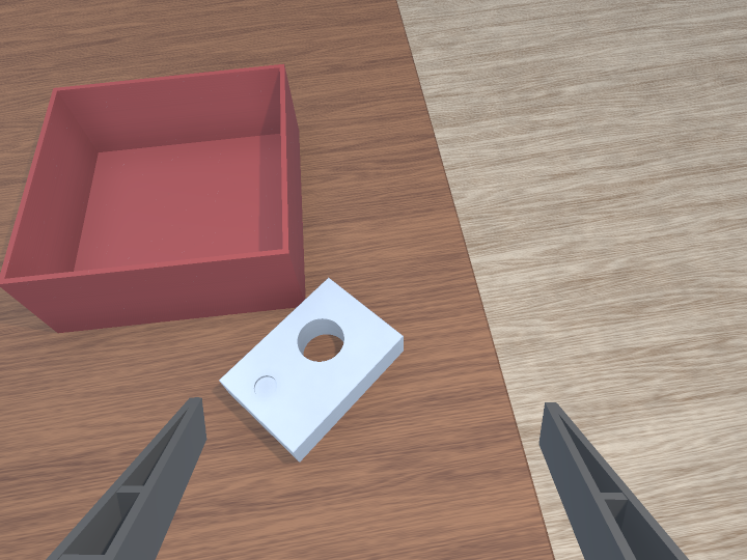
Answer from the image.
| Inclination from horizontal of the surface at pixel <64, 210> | 90° |
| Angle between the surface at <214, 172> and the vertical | 90° |
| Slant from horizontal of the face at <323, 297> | 0° |
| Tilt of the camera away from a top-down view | 31° |
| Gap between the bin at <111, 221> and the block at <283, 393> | 0.4 inches |
